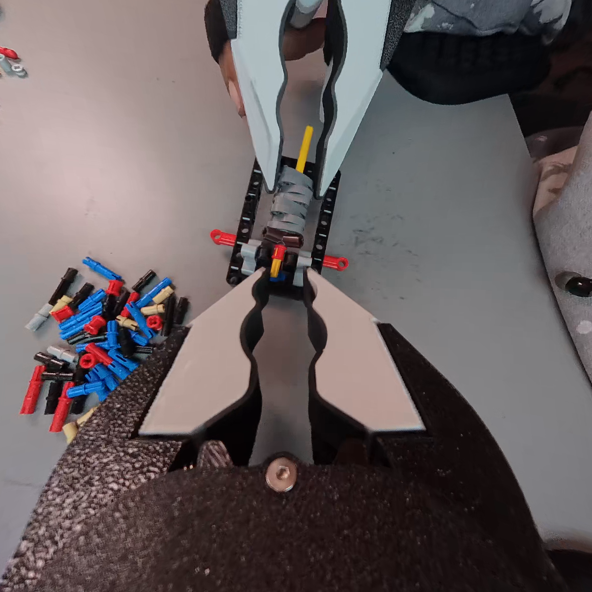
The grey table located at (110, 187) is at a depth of 18.8 cm.
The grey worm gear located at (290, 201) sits 15.1 cm from the camera.
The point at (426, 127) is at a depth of 24.1 cm.
